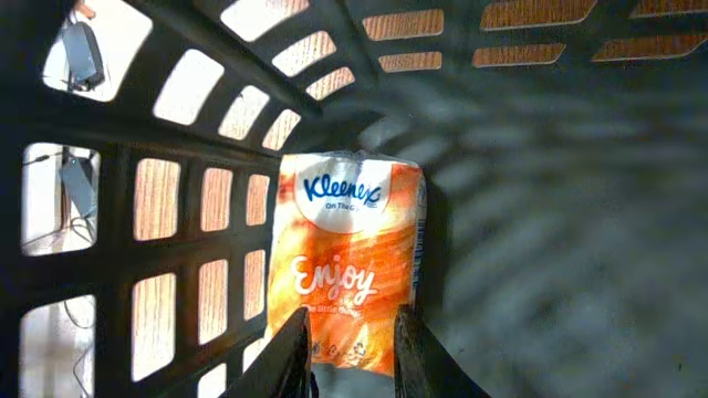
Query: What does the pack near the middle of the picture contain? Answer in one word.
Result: Tissues
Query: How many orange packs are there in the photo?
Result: Just one
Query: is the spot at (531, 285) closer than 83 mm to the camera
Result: No.
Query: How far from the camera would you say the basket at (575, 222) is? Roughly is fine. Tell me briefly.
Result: Looks like 134 mm.
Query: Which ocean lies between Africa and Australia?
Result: The Indian Ocean lies between Africa and Australia.
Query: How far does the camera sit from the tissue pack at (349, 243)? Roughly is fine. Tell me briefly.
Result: Approximately 121 mm.
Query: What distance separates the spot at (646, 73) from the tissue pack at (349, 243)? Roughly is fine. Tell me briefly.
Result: That's roughly 124 mm.
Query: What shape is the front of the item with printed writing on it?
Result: It is roughly rectangular.
